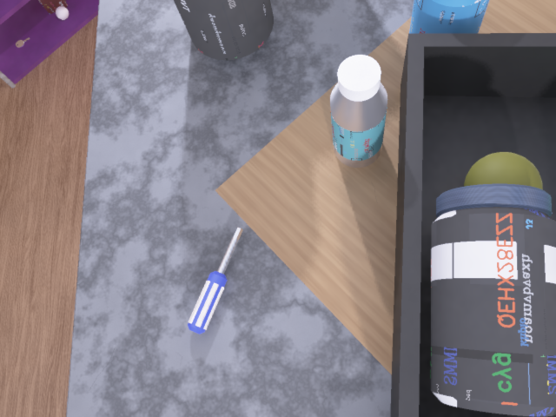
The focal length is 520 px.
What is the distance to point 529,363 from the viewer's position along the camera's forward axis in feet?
0.973

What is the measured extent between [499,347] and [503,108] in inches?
9.60

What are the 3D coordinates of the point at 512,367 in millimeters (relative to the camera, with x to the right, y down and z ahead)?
(134, 91, 296)

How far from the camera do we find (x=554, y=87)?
443 mm

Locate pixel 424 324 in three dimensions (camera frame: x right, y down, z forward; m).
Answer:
(0.115, 0.091, 0.408)

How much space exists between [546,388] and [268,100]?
1.090 ft

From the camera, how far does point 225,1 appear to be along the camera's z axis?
1.445 feet

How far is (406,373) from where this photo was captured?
0.331m

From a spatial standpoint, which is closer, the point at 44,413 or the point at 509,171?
the point at 509,171

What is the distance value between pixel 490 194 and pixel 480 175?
7.4 centimetres

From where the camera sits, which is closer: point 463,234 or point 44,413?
point 463,234

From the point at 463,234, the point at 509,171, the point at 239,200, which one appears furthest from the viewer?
the point at 239,200

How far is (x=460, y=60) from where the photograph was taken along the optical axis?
1.383ft

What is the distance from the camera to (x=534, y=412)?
29.4cm

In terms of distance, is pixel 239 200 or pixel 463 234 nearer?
pixel 463 234

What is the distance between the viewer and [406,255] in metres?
0.356

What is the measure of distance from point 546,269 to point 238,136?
0.941 feet

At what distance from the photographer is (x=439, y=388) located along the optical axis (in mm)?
322

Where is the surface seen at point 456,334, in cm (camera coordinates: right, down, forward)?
(10.9, 7.6, 31.6)

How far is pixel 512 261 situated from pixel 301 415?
7.84 inches

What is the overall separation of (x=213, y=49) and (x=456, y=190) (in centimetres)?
28.0

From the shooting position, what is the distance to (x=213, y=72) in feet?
1.703

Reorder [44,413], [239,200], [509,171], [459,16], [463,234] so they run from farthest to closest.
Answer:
[44,413], [239,200], [459,16], [509,171], [463,234]
